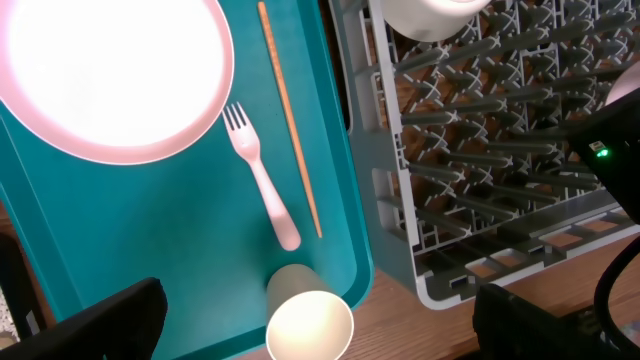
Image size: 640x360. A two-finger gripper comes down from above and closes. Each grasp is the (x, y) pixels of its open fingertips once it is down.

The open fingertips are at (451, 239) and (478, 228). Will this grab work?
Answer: No

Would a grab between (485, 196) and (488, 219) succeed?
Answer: Yes

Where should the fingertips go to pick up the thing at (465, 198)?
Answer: [[485, 194], [489, 220]]

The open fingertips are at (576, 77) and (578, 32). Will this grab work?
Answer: No

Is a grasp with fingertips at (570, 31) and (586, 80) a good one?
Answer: No

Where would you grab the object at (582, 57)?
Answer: [[558, 64], [599, 48]]

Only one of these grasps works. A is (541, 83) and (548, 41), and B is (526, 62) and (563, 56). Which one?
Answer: B

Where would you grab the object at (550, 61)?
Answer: [[529, 65], [561, 56]]

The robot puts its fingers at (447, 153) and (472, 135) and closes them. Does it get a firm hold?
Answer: No

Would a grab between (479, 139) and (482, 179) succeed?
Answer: Yes

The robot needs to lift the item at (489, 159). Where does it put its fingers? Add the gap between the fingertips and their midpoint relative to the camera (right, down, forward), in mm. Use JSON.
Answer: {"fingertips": [[478, 143], [479, 175]], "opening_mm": 33, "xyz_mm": [161, -21, 330]}

